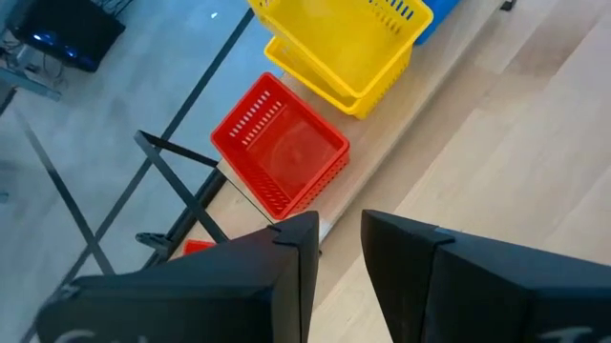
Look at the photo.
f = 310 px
- L/R of the red basket seen at 283,149 w.r.t. gripper: left
- the yellow basket seen at 350,36 forward separation from the jaw tips along the tool axis (centimeters): 32.1
- the yellow basket seen at 350,36 sideways correction (centimeters; count right as positive): 4.2
